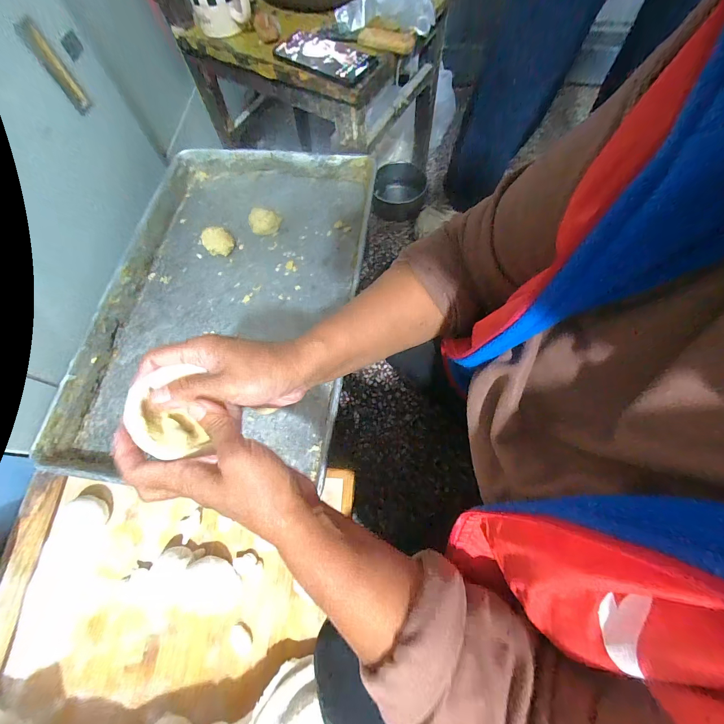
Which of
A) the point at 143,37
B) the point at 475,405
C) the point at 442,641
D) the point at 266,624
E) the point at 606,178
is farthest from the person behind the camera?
the point at 143,37

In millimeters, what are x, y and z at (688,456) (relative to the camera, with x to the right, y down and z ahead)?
(137, 39, 135)

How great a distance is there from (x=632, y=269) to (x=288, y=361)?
217 millimetres

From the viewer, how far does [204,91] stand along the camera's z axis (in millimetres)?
685

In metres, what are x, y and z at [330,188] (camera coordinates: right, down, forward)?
(-0.059, -0.326, 0.609)

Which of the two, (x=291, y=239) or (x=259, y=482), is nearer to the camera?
(x=259, y=482)

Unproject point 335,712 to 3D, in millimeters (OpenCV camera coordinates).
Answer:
(-21, 271, 250)

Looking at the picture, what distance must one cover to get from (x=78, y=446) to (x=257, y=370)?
1.338 feet

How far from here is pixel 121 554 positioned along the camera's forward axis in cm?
41.7

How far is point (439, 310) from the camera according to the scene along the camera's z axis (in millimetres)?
308

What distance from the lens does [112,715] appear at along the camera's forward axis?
36.0 cm

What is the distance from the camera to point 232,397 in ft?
0.809

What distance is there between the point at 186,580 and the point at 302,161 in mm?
672

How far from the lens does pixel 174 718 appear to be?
360 millimetres

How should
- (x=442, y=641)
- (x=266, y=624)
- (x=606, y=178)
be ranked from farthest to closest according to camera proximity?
(x=266, y=624), (x=442, y=641), (x=606, y=178)

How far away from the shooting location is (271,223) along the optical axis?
22.04 inches

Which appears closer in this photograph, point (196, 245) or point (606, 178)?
point (606, 178)

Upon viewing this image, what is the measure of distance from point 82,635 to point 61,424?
10.32 inches

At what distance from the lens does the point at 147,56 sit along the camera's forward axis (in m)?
0.593

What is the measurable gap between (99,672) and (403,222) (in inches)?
41.35

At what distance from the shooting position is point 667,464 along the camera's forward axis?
0.141 meters

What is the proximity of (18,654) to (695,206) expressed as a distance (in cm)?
72.6
